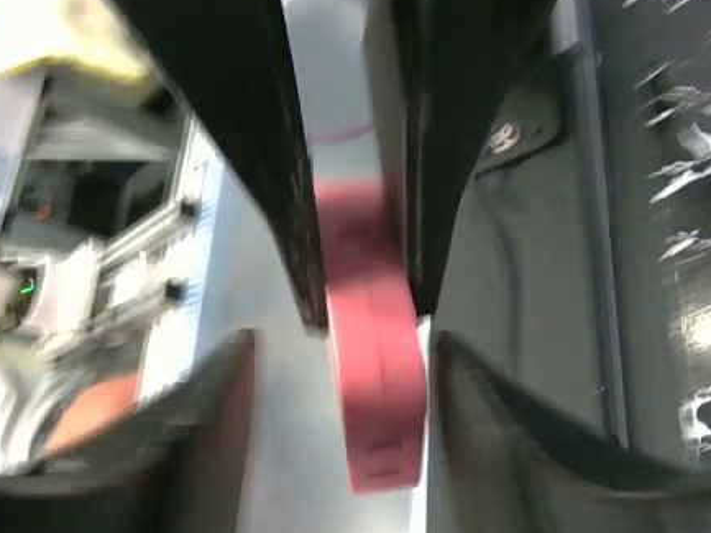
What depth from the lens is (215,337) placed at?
66.6cm

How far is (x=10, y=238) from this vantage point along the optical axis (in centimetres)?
231.7

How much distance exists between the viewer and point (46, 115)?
89.49 inches

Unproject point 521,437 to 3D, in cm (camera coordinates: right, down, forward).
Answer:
(2.2, 2.2, 8.5)

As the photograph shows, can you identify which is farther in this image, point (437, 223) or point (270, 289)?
point (270, 289)

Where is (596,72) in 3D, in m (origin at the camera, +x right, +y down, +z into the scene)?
(0.152, -0.122, 0.403)

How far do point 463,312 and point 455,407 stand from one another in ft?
1.00

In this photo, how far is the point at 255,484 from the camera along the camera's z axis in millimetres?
542

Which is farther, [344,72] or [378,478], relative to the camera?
[344,72]

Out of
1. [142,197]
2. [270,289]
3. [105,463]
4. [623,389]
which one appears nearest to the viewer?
[105,463]

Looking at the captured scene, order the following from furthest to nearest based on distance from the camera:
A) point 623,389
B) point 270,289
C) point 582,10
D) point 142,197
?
point 142,197 → point 270,289 → point 582,10 → point 623,389

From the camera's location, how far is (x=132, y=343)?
83.5cm

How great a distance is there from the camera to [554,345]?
36.7cm

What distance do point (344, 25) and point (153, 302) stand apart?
394 mm

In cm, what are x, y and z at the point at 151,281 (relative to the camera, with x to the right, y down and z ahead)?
(-26.2, 1.9, 82.6)

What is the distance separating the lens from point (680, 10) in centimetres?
37.0

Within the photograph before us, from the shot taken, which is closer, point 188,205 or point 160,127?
point 188,205

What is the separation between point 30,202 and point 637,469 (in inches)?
112.86

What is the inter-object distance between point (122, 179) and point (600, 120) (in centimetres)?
271.8

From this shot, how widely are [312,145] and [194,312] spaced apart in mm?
236

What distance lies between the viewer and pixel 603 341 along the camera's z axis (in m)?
0.35

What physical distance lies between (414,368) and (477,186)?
34.3 cm

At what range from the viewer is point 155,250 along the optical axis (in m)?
0.86
